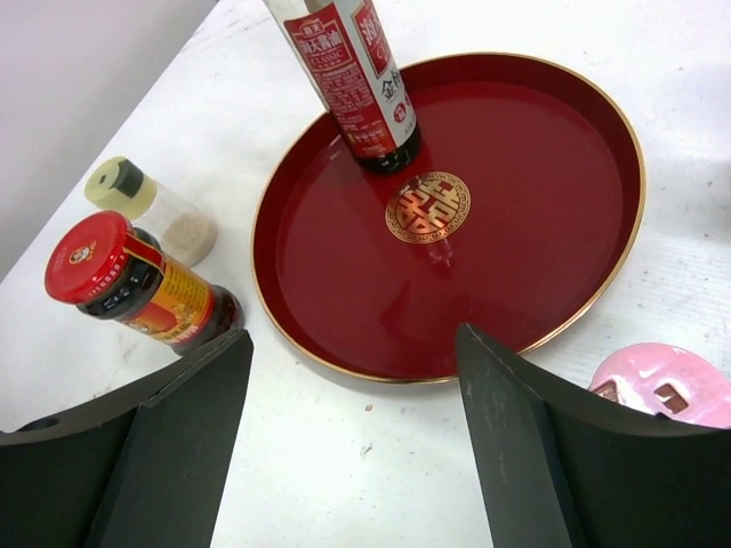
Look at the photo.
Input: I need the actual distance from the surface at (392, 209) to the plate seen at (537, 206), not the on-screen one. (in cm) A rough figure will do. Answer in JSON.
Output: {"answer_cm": 11}
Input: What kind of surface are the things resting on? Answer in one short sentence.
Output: They are on a white, slightly marked flat surface.
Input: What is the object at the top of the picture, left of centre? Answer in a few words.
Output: A bottle with a red label
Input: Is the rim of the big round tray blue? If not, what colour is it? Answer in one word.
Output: Gold
